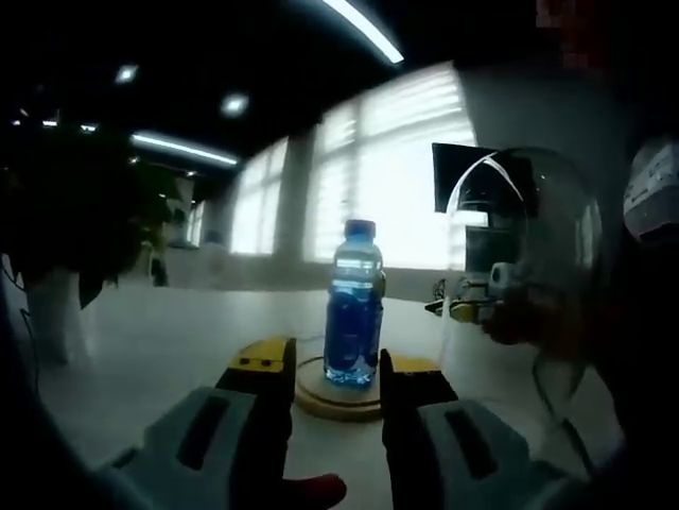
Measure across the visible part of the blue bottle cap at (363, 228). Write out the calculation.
True size ≈ 3.7 cm
Edges: (345, 228), (374, 229)
Apparent size = √((374 - 345)² + (229 - 228)²) = 29 px
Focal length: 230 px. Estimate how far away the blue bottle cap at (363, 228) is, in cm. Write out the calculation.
Depth = focal length × true size / apparent size = 230 × 3.7 / 29 = 29.3 cm
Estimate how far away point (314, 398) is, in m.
0.212
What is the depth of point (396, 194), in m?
1.751
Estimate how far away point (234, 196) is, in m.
4.149
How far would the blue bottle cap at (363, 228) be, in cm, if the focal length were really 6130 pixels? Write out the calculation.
Depth = focal length × true size / apparent size = 6130 × 3.7 / 29 = 782.1 cm
